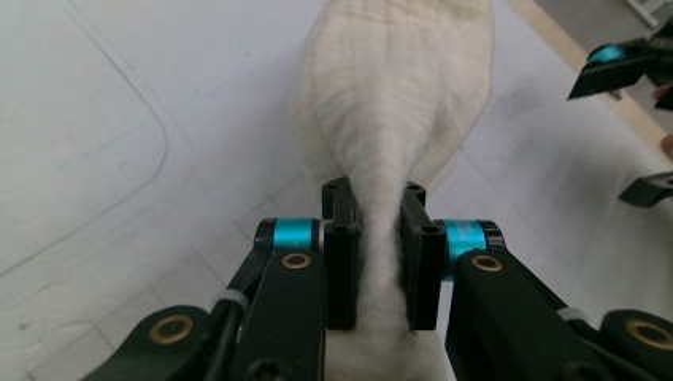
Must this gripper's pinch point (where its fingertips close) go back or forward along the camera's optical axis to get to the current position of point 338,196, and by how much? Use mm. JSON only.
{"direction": "back", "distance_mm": 21}

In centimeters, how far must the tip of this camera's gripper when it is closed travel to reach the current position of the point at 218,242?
6.6

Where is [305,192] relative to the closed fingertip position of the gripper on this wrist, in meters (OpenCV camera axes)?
(-0.024, -0.006, 0.052)

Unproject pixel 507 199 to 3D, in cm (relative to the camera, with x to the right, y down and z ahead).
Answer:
(10.8, 0.5, 21.7)

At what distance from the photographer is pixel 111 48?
0.158m

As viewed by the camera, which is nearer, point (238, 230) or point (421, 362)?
point (421, 362)

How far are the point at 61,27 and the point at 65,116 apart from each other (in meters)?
0.047

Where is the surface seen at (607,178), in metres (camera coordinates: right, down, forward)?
(0.213, -0.009, 0.269)

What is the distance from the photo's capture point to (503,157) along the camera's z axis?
233mm

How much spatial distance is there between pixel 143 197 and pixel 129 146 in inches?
0.94

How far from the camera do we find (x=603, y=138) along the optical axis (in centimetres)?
29.3

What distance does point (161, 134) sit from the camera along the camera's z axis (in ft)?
0.494

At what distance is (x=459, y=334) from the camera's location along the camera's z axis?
7.0 cm

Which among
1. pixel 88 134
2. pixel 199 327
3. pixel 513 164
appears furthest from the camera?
pixel 513 164

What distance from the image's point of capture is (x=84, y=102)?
14.4 cm

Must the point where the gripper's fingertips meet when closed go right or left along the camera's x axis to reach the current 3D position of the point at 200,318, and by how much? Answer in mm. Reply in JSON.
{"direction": "left", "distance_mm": 32}

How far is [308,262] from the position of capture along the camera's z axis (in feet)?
0.230

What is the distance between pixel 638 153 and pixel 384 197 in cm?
33.5

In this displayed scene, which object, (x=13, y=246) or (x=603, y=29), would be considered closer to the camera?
(x=13, y=246)

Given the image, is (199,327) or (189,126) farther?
(189,126)

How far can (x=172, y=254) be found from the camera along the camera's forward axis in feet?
0.436

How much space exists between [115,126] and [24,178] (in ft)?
0.119

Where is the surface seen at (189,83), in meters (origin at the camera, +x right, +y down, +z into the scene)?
(-0.071, -0.052, 0.166)

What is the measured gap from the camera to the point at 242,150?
0.162 metres

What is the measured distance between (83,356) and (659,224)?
1.226ft

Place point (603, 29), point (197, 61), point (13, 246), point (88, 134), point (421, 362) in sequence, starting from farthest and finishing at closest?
point (603, 29)
point (197, 61)
point (88, 134)
point (13, 246)
point (421, 362)

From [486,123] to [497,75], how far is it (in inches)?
2.25
